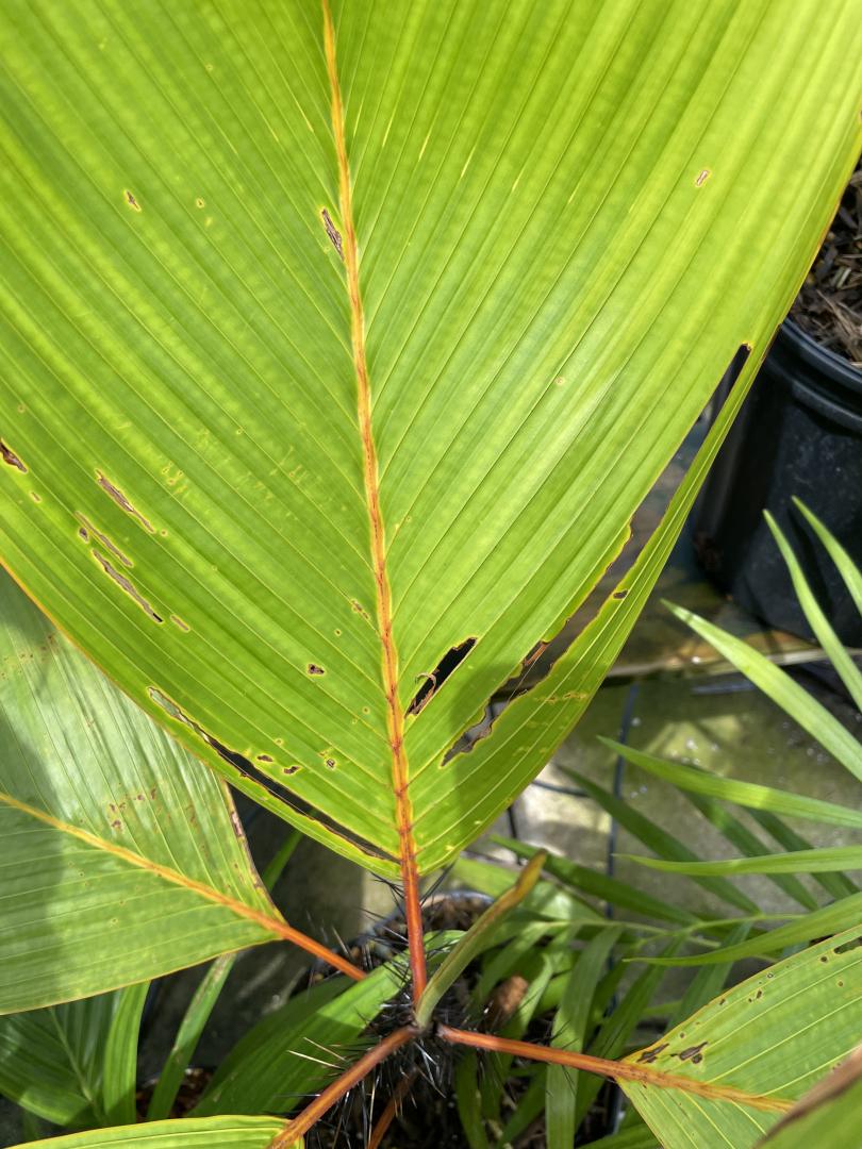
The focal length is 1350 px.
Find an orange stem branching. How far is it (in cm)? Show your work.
Pixel: (613, 1070)
Opposite edges: (441, 1032), (789, 1108)
Apparent span = √((789 - 441)² + (1108 - 1032)²) = 356 px
True span ≈ 17.0 cm
Distance from the camera = focal length · true span / apparent span = 1350 · 17.0 / 356 = 64.5 cm
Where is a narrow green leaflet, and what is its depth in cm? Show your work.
Pixel: (206, 1004)
Opposite edges: (147, 1119), (292, 830)
Apparent span = √((292 - 147)² + (1119 - 830)²) = 323 px
True span ≈ 20.4 cm
Distance from the camera = focal length · true span / apparent span = 1350 · 20.4 / 323 = 85.3 cm
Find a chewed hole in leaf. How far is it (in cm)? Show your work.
Pixel: (441, 675)
Opposite edges: (408, 714), (471, 637)
Apparent span = √((471 - 408)² + (714 - 637)²) = 99 px
True span ≈ 4.4 cm
Distance from the camera = focal length · true span / apparent span = 1350 · 4.4 / 99 = 60.0 cm
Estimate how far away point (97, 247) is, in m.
0.51
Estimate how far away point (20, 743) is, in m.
0.70
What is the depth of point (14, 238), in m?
0.50
